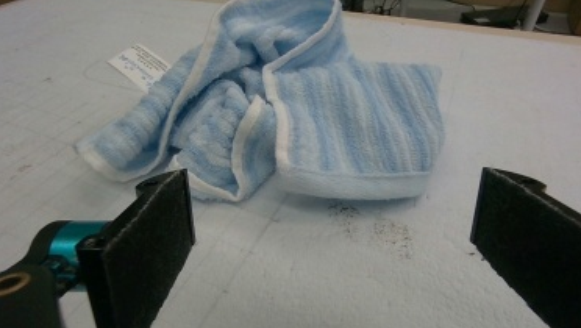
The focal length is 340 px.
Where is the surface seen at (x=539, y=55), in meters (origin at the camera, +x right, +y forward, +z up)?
(0.228, 0.308, 0.099)

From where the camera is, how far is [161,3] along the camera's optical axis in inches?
19.90

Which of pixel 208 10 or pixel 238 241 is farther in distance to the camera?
pixel 208 10

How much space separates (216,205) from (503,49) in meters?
0.306

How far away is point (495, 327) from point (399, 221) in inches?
2.53

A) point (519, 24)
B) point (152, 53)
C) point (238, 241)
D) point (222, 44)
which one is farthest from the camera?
point (519, 24)

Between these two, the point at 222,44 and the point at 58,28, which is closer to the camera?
the point at 222,44

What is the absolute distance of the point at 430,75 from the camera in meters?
0.211

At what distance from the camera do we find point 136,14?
1.565 ft

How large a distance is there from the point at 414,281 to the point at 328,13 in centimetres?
18.8

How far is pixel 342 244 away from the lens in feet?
0.572

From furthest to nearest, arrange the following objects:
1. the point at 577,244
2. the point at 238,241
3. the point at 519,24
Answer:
the point at 519,24 > the point at 238,241 > the point at 577,244

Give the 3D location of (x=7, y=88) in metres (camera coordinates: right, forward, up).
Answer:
(-0.276, 0.335, 0.074)

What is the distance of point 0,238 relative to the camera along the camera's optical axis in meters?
0.195

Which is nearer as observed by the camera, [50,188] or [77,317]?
[77,317]

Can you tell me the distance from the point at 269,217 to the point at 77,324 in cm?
10.2

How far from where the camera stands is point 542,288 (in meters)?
0.070

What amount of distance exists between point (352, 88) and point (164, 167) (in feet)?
0.433

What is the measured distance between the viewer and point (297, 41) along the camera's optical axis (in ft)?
0.763

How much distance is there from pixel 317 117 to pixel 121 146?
117mm

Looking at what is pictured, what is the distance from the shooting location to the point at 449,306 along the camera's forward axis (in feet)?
0.479

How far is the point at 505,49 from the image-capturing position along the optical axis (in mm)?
321

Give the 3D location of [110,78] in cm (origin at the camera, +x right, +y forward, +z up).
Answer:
(-17.6, 33.5, 8.3)
